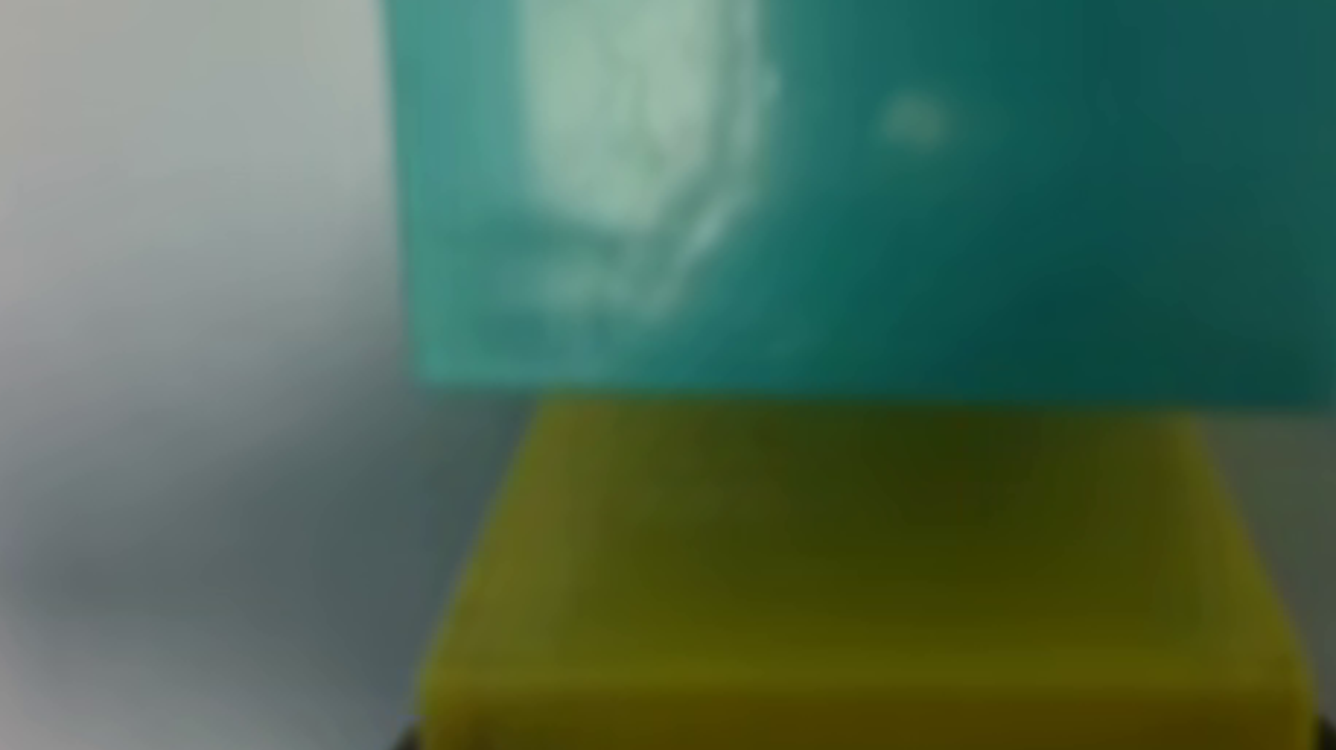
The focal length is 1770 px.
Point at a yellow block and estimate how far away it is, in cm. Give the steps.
Pixel: (818, 701)
Endpoints: (424, 697), (1311, 697)
Size in the image = 1311 - 424 = 887 px
Physical size ≈ 4.2 cm
Depth = focal length * physical size / size in the image = 1770 * 4.2 / 887 = 8.4 cm
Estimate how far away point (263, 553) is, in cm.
12.5
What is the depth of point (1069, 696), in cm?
8.4
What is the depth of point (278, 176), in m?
0.117
